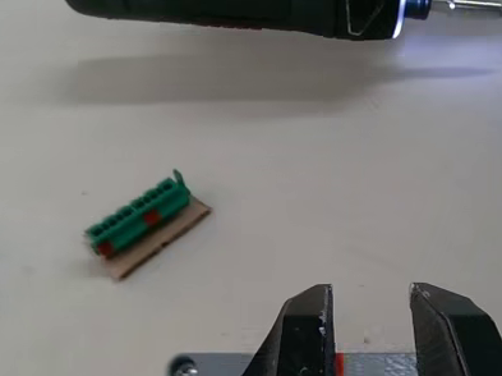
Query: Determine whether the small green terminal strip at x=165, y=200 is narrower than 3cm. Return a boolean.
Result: true
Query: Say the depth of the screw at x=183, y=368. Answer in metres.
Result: ~0.135m
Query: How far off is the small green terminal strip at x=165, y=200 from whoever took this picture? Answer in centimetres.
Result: ~21.5cm
